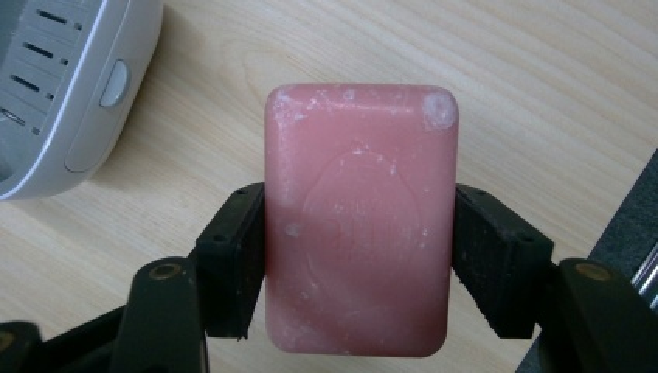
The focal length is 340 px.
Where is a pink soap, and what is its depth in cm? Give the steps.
Pixel: (357, 223)
Opposite edges: (266, 220), (452, 220)
Size in pixels = 452 − 266 = 186 px
Actual size ≈ 4.9 cm
Distance = focal length × actual size / size in pixels = 340 × 4.9 / 186 = 9.0 cm
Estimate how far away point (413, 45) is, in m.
0.177
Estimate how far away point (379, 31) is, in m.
0.177
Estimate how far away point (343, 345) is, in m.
0.090
